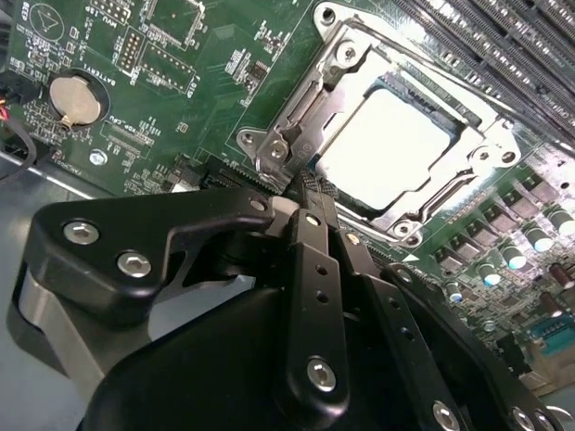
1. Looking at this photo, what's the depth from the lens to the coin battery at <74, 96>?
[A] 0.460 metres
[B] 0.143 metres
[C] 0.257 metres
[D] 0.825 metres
[B] 0.143 metres
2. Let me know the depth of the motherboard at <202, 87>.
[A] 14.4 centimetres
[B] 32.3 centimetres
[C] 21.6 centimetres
[A] 14.4 centimetres
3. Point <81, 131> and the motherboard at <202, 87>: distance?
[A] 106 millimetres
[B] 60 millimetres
[B] 60 millimetres
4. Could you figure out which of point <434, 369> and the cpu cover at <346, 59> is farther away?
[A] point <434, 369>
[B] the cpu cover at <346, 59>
[B] the cpu cover at <346, 59>
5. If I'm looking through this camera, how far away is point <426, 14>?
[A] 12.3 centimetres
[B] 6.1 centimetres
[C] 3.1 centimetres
[A] 12.3 centimetres
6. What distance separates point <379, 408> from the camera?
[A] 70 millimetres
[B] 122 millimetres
[A] 70 millimetres
